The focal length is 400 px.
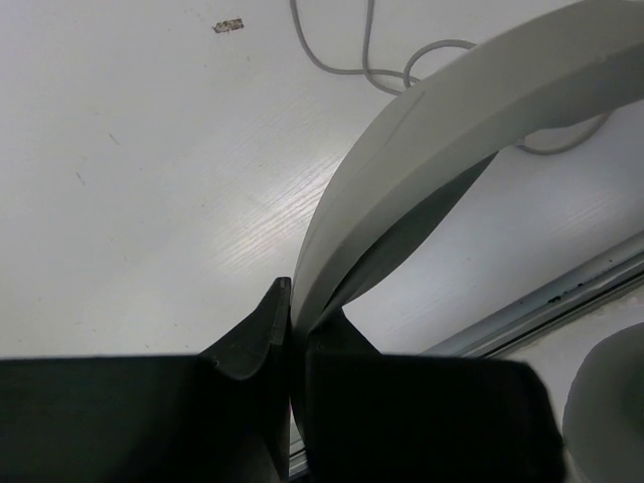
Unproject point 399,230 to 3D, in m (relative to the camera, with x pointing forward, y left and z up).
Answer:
(0.093, -0.018, 0.003)

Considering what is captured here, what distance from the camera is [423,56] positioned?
36.0 centimetres

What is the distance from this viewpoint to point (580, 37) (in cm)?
7.3

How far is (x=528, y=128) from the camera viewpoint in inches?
2.79

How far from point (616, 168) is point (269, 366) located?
15.78 inches

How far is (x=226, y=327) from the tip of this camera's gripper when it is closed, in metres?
0.33

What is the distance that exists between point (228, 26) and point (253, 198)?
0.17m

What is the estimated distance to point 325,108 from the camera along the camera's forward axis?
1.261ft

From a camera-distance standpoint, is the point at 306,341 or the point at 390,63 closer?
the point at 306,341

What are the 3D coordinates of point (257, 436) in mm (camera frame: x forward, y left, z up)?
(61, 10, -30)

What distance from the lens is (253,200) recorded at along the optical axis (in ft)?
1.37

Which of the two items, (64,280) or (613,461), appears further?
(64,280)

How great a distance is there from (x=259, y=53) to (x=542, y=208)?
0.31 m

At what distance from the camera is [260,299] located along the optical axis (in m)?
0.44

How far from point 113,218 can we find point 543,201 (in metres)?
0.45

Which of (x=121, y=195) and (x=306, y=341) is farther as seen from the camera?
(x=121, y=195)

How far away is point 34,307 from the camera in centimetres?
49.4

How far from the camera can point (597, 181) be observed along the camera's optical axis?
35.5 centimetres

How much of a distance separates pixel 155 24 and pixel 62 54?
4.47 inches

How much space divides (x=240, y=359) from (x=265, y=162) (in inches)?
13.79

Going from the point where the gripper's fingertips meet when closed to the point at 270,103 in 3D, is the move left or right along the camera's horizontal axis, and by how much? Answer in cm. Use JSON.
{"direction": "left", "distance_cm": 4.6}

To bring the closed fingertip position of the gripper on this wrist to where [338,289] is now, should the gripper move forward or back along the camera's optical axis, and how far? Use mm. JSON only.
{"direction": "back", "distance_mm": 55}

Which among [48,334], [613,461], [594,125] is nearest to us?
[613,461]

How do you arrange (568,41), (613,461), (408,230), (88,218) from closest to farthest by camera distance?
(568,41), (408,230), (613,461), (88,218)

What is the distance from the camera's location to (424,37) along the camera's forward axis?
357 mm

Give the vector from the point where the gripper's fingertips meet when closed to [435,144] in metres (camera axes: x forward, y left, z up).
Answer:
(-0.074, -0.028, 0.036)

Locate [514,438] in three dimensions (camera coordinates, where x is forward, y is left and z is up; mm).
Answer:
(30, -15, -15)
